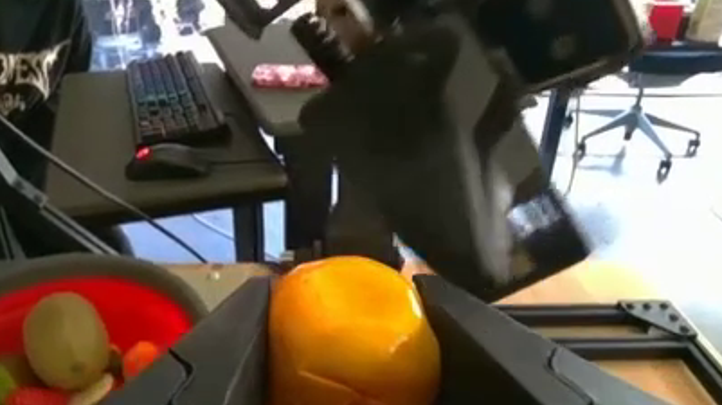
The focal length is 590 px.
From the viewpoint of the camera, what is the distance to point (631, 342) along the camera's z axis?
68.3cm

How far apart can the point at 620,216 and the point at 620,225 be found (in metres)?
0.08

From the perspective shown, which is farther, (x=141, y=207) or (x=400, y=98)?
(x=141, y=207)

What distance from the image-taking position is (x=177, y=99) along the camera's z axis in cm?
104.4

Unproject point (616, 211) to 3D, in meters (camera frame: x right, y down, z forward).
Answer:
(1.131, 0.040, 2.761)

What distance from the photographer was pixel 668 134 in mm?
3426

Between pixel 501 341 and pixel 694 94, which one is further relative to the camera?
pixel 694 94

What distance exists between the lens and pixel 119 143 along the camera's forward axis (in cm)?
93.9

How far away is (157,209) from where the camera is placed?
31.55 inches

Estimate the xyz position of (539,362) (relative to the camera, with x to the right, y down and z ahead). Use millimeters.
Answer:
(21, 19, 74)

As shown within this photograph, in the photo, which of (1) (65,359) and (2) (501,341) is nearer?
(2) (501,341)

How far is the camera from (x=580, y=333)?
697 millimetres

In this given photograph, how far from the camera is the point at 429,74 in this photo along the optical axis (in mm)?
179

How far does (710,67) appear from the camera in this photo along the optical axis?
2742 mm

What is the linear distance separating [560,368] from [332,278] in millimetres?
34

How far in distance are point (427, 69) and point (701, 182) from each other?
3298 mm

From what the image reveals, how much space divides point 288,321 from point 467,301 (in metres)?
0.03
